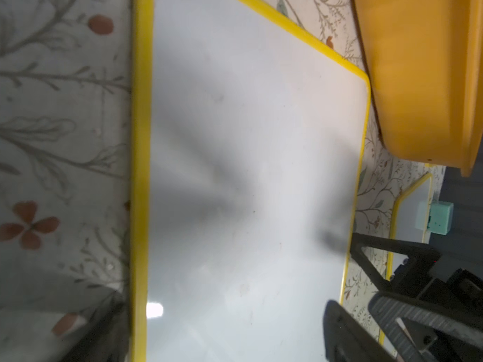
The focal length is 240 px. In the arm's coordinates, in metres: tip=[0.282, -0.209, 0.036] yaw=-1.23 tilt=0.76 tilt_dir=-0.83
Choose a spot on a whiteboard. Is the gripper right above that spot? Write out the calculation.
Whiteboard: pixel (256, 103)
Spot straight below the gripper: (188, 282)
Gap right in the image: about 0.045 m
Gap up in the image: about 0.080 m
Image right, in the arm's axes = (cos(yaw), sin(yaw)) = (cos(-1.23), sin(-1.23)) = (0.334, -0.942)
Image up, in the arm's axes = (-sin(yaw), cos(yaw)) = (0.942, 0.334)
Move = gap right * image right + gap up * image up = 0.045 * (0.334, -0.942) + 0.080 * (0.942, 0.334) = (0.090, -0.016) m
Target = tip + move = (0.282, -0.209) + (0.090, -0.016) = (0.372, -0.225) m
Length of the move = sqrt(0.090^2 + (-0.016)^2) = 0.091 m
Lined up (within 0.02 m)? 0.091 >= 0.02, so no
